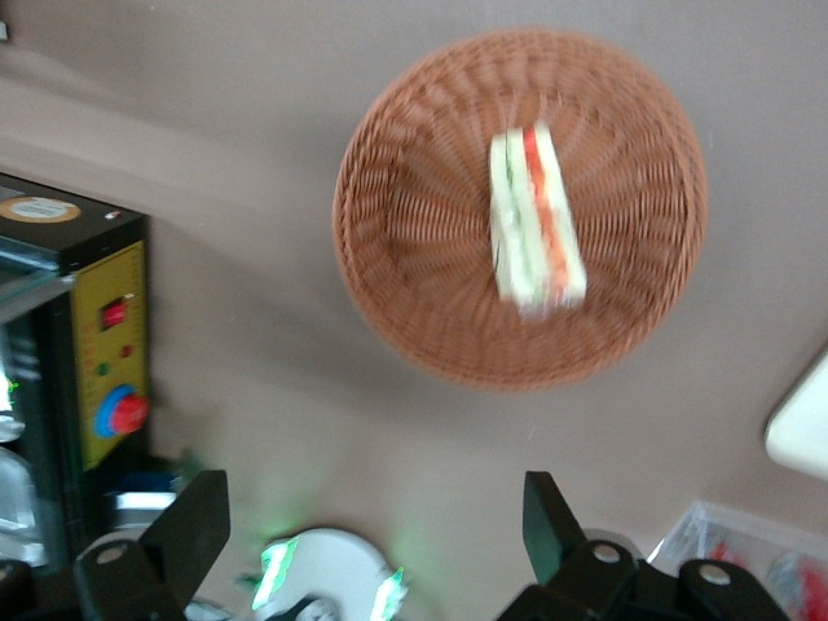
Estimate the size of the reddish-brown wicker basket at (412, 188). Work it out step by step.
Physical span ≈ 28.8 cm
Edges: (334, 208), (705, 208)
Span in the image = 705 - 334 = 371 px
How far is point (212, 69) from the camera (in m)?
0.43
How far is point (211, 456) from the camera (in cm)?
63.8
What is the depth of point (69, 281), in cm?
40.9
